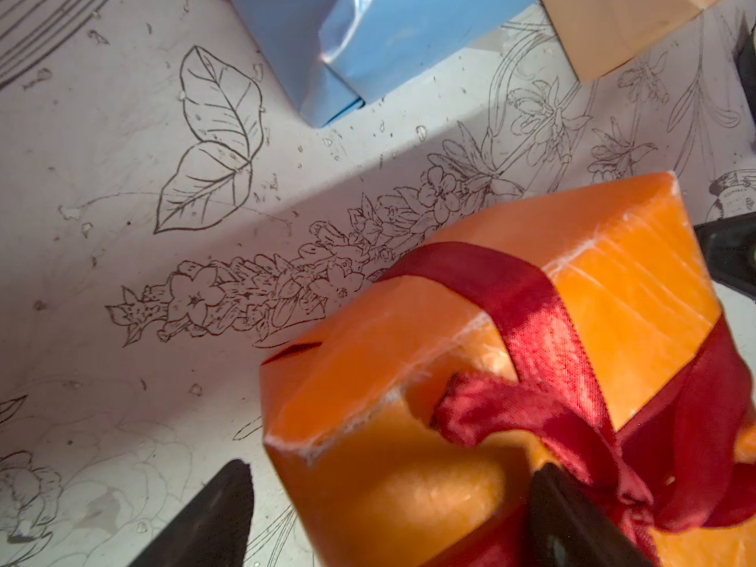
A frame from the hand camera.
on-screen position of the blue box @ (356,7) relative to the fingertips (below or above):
above
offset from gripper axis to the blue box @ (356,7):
left: 1 centimetre; up: 10 centimetres
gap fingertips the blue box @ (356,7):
11 centimetres
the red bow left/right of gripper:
right
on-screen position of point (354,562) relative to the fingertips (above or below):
below
